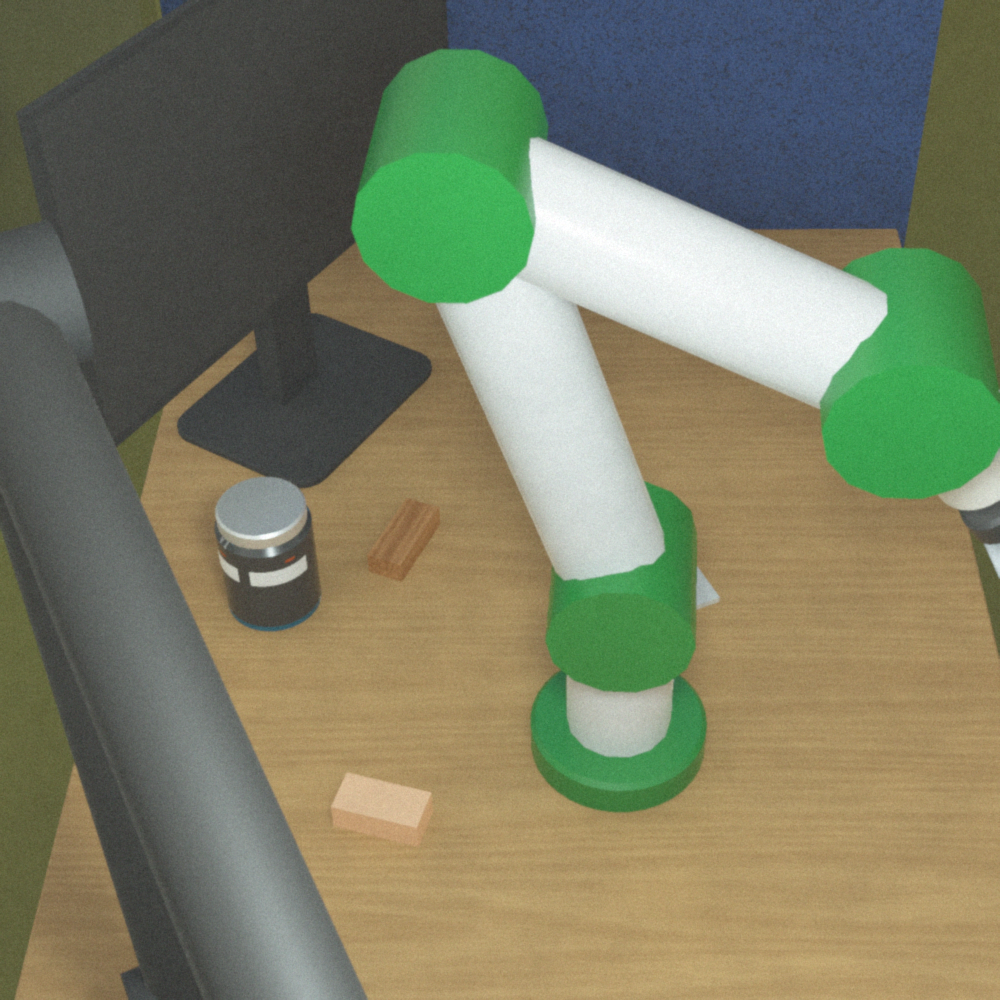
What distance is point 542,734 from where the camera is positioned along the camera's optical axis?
4.485 ft

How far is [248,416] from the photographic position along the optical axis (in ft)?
5.541

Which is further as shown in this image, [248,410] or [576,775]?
[248,410]

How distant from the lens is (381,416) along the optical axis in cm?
168.5

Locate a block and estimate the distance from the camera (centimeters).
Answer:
(382, 809), 133.2 centimeters

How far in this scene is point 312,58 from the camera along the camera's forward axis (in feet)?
4.976

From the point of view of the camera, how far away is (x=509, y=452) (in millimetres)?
1158

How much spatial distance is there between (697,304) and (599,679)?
0.342 metres

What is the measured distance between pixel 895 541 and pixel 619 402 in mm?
306

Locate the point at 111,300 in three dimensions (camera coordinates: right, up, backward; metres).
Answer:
(-0.309, 0.159, -1.402)

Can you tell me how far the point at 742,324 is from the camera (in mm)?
1028

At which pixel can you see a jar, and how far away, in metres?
[267,554], 1.431 metres

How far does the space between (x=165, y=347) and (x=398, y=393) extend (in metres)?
0.290

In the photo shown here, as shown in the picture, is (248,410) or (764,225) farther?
(764,225)

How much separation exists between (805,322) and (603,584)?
0.265 meters

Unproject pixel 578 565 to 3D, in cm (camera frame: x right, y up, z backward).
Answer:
(5.4, -4.5, -121.2)

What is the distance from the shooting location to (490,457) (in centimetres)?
165.3

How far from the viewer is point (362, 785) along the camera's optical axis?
1.349 m

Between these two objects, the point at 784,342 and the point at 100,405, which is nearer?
the point at 784,342
